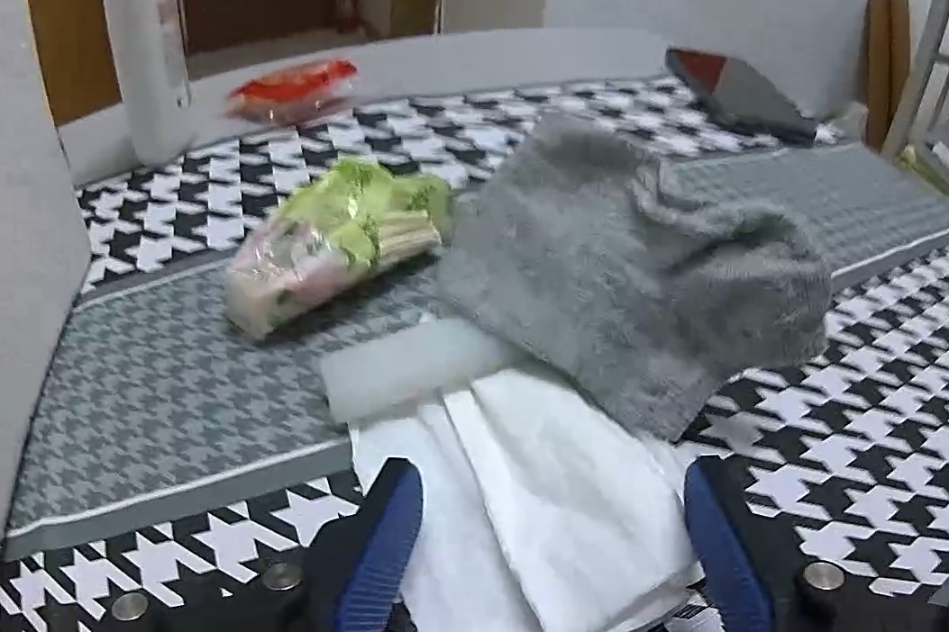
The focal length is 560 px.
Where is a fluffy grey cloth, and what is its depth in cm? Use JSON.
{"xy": [629, 274], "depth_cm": 15.6}
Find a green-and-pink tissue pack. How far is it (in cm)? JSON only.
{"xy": [332, 238], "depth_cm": 17.1}
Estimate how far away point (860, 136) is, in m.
1.830
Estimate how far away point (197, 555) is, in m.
0.115
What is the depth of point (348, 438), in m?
0.149
